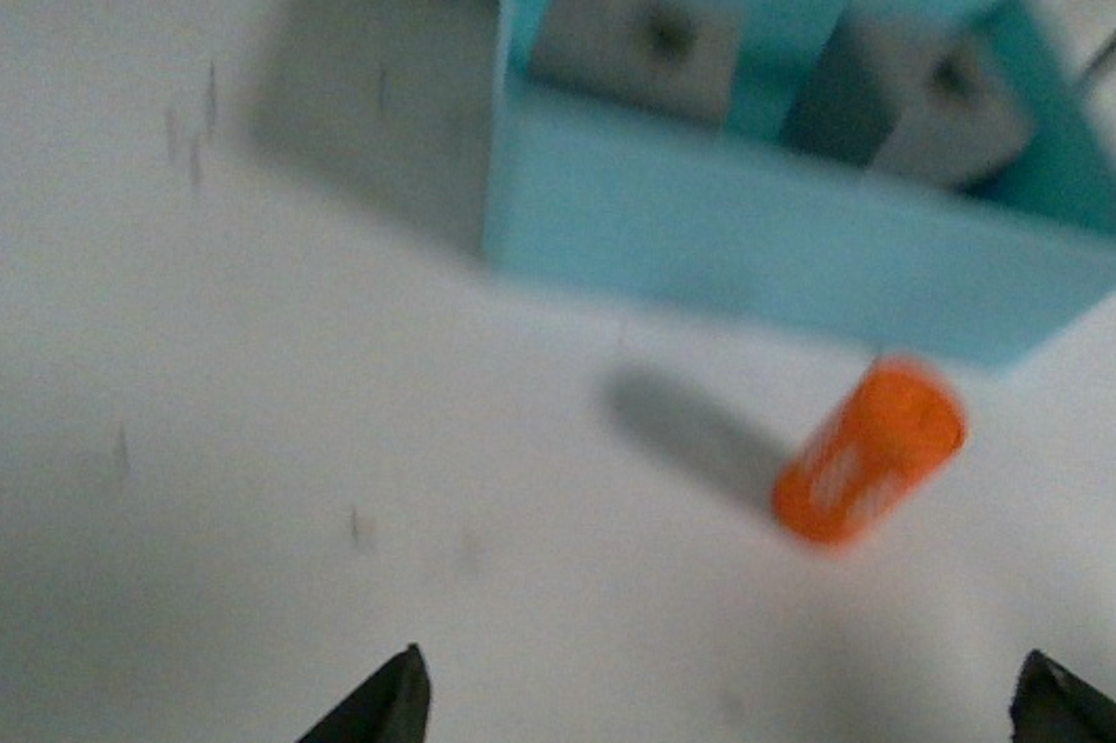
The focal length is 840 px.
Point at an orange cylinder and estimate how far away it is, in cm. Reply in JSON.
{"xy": [895, 428], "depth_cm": 30.5}
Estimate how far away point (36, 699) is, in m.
0.254
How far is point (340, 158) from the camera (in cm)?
39.6
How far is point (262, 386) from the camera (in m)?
0.329
